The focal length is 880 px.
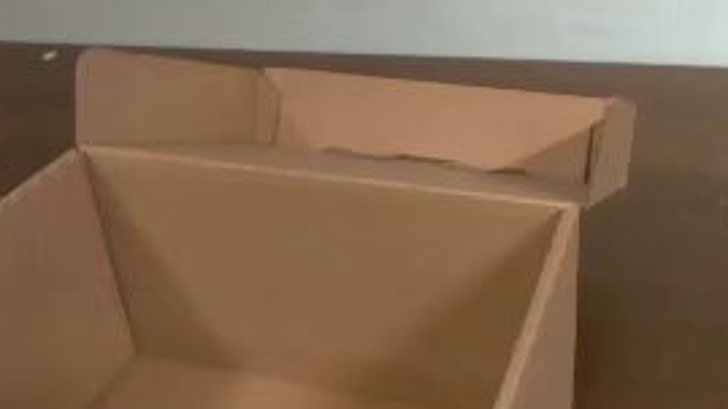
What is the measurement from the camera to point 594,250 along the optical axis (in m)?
0.423

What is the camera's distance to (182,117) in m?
0.411

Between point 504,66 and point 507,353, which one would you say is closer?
point 507,353

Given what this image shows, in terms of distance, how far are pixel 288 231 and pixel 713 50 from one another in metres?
0.389

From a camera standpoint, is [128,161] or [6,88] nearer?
[128,161]

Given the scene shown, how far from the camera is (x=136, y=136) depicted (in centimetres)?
38.1

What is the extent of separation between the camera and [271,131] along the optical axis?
1.523ft

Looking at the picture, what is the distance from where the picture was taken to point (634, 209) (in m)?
0.446

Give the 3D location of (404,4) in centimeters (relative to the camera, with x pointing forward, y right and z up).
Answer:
(63.5, 3.1, 14.4)

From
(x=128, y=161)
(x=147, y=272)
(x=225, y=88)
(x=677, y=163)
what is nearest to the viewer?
(x=128, y=161)

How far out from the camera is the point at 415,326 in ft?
1.078

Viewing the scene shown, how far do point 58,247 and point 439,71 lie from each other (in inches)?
13.55

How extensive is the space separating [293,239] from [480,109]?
0.135m

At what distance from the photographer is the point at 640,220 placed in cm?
43.8

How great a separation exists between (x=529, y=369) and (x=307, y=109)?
0.267m

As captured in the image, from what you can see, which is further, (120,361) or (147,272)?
(120,361)

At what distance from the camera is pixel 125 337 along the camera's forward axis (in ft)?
1.275

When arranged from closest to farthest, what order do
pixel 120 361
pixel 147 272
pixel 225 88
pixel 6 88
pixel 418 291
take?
pixel 418 291, pixel 147 272, pixel 120 361, pixel 225 88, pixel 6 88

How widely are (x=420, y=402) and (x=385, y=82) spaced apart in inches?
6.55

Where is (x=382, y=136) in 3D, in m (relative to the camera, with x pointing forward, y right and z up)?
(0.442, 0.011, 0.034)

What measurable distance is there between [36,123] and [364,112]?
27.5cm

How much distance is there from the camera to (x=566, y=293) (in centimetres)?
26.8

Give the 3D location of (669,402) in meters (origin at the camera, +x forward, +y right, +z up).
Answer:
(0.331, 0.120, -0.077)
